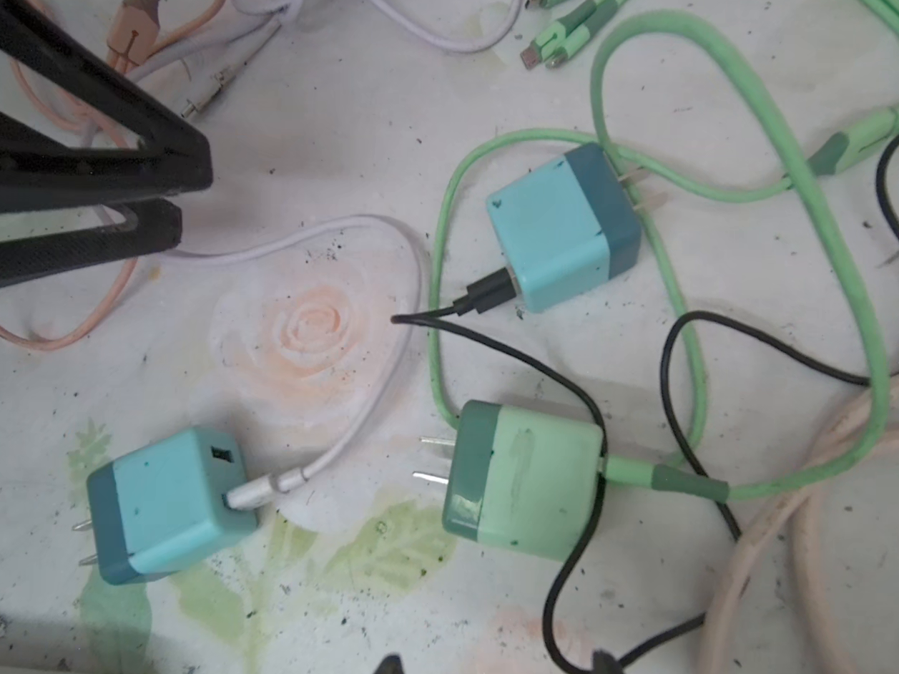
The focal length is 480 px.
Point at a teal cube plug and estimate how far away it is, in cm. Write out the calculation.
Location: (164, 519)
Edges: (143, 447), (192, 564)
Size in the image = √((192 - 143)² + (564 - 447)²) = 127 px
True size ≈ 4.3 cm
Depth = focal length × true size / size in the image = 480 × 4.3 / 127 = 16.3 cm
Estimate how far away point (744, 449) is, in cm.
16.5
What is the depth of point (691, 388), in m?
0.17
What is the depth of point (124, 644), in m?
0.19
